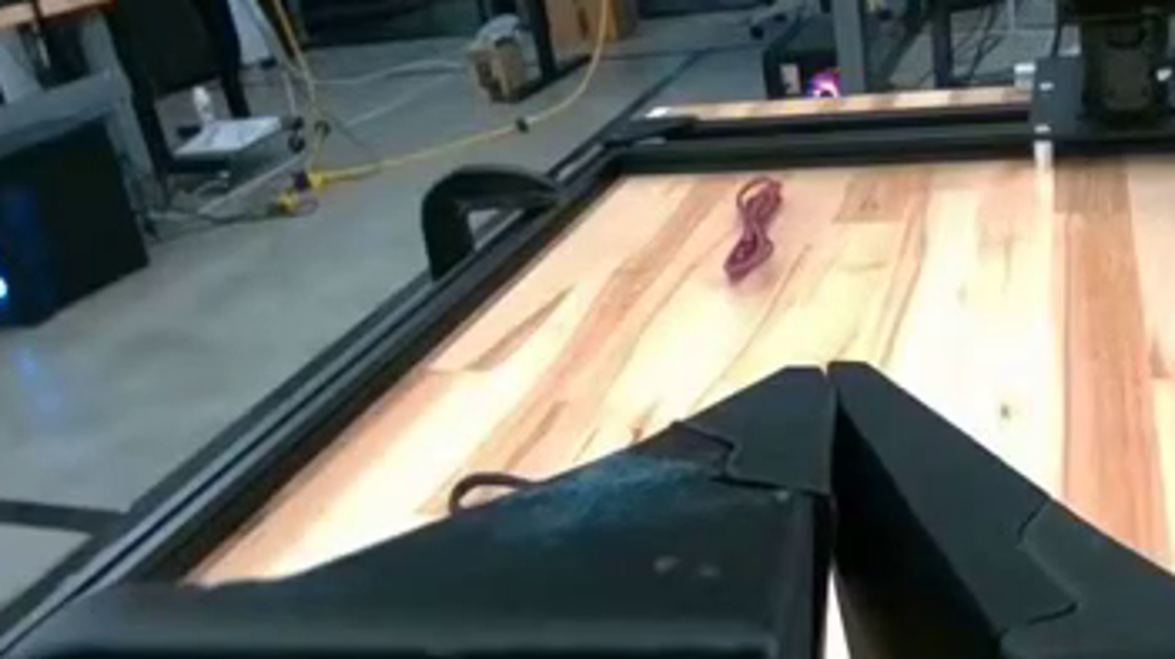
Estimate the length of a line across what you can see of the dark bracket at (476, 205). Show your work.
Actual size ~ 8.6 cm
Edge pixels: (426, 237), (531, 171)
Size in pixels = sqrt((531 - 426)**2 + (237 - 171)**2) = 124 px
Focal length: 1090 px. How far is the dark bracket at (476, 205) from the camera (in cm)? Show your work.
Distance = focal length * actual size / size in pixels = 1090 * 8.6 / 124 = 75.6 cm
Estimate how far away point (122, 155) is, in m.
3.604
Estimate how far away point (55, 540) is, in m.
2.049
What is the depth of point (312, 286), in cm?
311.8
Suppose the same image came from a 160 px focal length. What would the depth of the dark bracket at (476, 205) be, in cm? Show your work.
Distance = focal length * actual size / size in pixels = 160 * 8.6 / 124 = 11.1 cm
